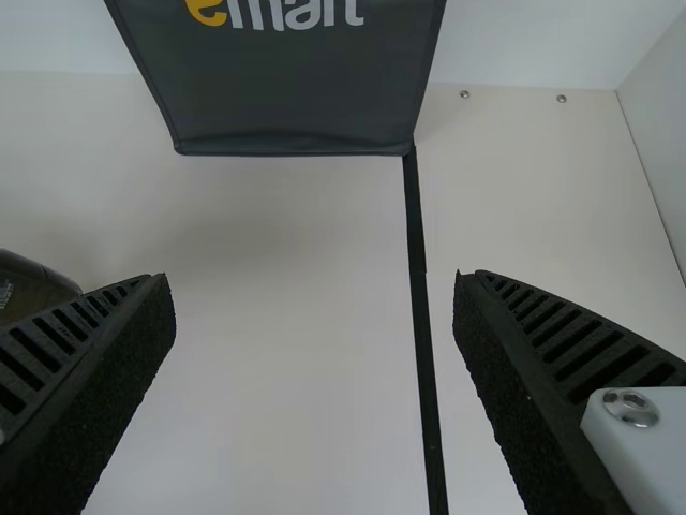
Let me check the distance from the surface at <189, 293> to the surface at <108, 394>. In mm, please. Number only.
384
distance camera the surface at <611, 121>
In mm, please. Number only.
580
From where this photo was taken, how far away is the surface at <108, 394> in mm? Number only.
82
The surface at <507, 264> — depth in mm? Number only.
479
